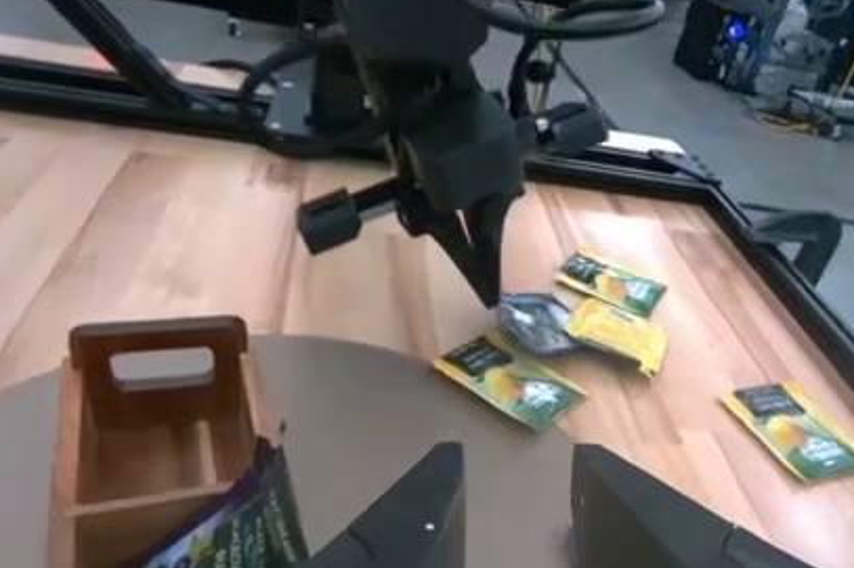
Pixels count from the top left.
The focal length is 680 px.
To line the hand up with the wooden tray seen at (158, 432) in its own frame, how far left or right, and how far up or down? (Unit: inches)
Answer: Left by 5.9 inches, down by 3.4 inches
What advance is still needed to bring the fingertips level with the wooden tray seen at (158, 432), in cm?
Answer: 18.1 centimeters
